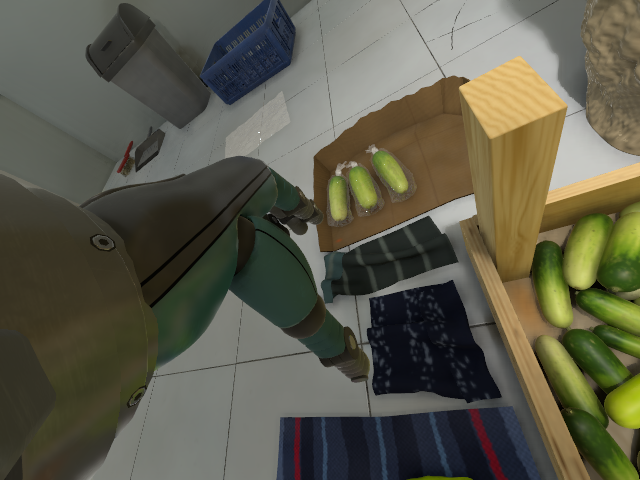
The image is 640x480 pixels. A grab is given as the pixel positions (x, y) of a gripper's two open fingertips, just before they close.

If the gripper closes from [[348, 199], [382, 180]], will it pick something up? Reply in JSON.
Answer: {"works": true}

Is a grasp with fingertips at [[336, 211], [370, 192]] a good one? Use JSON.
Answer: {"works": false, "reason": "finger_hits_object"}

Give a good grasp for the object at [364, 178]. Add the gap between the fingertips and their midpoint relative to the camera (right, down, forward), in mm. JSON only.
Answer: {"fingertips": [[352, 197], [378, 182]], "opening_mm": 63, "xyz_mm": [98, -107, 564]}

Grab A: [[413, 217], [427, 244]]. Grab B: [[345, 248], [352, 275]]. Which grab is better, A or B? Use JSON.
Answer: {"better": "B", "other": "finger_hits_object"}

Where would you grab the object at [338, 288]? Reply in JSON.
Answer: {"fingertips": [[376, 251], [382, 271]]}

